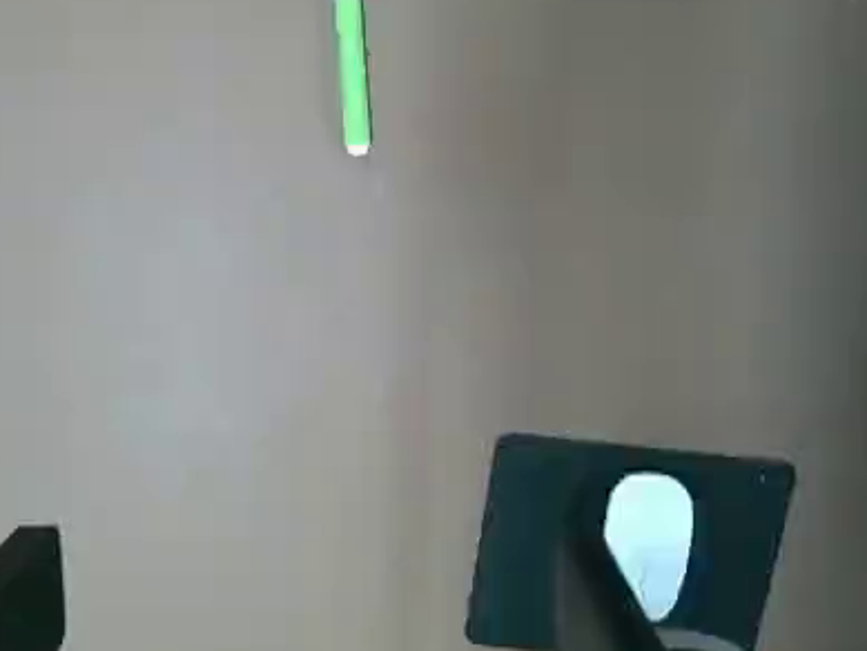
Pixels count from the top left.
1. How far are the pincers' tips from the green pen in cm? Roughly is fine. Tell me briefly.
I estimate 42 centimeters.
